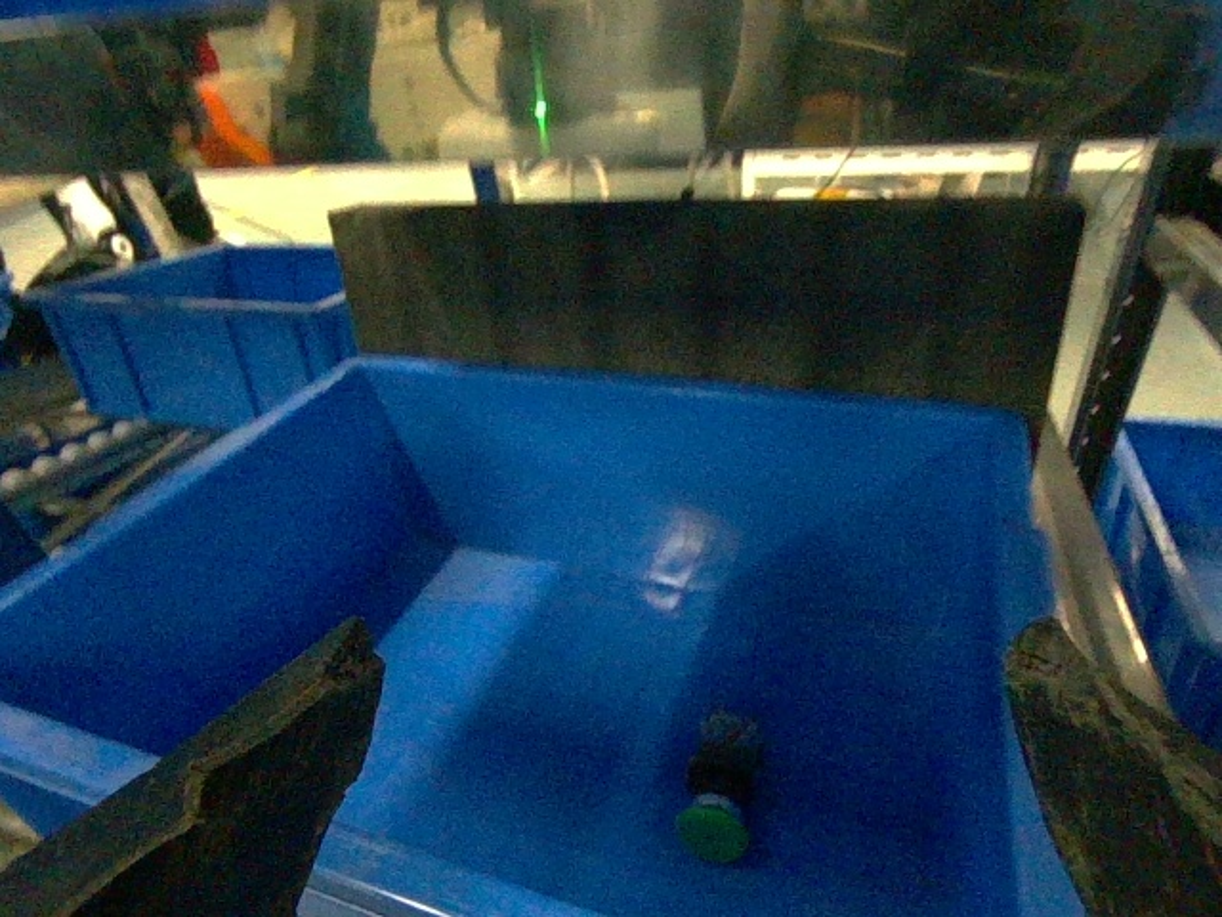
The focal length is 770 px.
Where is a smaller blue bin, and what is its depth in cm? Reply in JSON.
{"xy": [243, 354], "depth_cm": 88.4}
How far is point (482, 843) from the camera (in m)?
0.417
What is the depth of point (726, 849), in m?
0.384
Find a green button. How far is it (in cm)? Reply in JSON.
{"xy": [715, 835], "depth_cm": 38.5}
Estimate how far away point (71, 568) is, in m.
0.392
